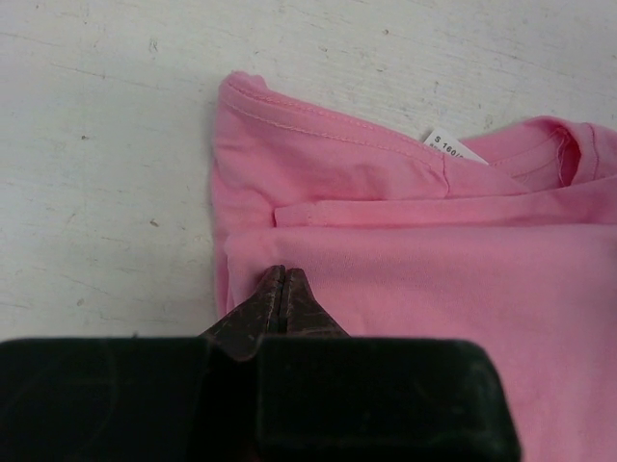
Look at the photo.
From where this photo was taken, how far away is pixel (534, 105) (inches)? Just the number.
7.8
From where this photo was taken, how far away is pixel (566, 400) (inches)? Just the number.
6.7
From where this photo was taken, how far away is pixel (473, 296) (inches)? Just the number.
6.3
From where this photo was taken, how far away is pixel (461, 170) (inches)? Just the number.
6.9
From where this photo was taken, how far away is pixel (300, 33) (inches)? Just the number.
7.2
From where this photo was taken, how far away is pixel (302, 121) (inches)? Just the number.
6.0
